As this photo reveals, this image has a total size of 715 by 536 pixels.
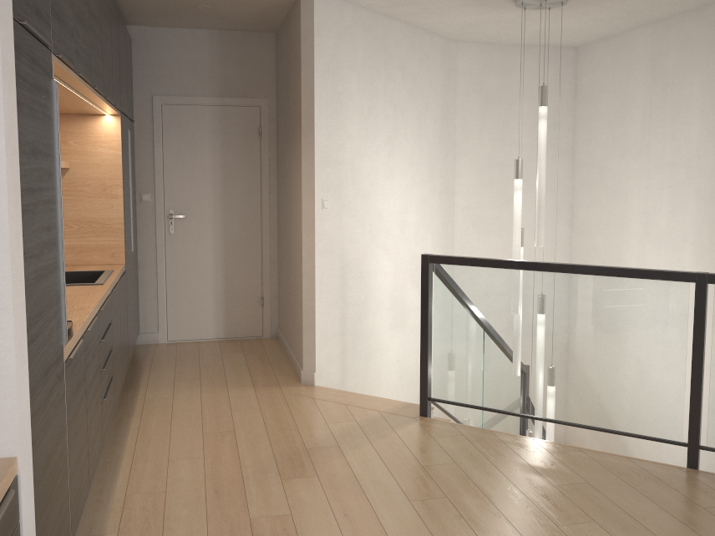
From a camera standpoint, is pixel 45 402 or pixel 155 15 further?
pixel 155 15

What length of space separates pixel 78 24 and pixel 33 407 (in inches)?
69.7

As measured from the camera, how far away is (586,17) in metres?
5.69

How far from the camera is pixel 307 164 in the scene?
5064 millimetres

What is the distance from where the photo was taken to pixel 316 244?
512 cm

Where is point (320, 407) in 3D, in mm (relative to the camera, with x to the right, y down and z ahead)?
(-235, 888, 4744)

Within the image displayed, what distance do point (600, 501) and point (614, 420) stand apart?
68cm

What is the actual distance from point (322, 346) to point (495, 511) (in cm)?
221

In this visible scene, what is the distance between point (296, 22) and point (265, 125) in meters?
1.44

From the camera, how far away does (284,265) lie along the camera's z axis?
6.20m

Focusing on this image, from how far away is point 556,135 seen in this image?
7.11 m

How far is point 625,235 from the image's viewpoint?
6354mm

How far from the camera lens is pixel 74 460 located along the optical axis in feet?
9.45

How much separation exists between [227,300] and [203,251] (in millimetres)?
481

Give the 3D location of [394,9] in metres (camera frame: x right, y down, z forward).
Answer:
(0.28, -1.92, 5.46)

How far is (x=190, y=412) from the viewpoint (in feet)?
15.3

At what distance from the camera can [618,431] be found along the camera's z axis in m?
3.95

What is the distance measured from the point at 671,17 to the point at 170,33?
4049 mm

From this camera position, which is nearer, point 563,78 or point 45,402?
point 45,402

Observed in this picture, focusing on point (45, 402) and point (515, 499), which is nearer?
point (45, 402)

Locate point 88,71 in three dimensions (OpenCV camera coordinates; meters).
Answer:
(-1.26, -0.92, 3.48)

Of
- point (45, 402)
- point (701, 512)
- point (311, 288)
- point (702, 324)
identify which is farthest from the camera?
point (311, 288)

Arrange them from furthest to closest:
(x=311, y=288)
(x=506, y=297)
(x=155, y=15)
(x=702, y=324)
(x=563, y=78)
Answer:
(x=563, y=78) → (x=155, y=15) → (x=311, y=288) → (x=506, y=297) → (x=702, y=324)
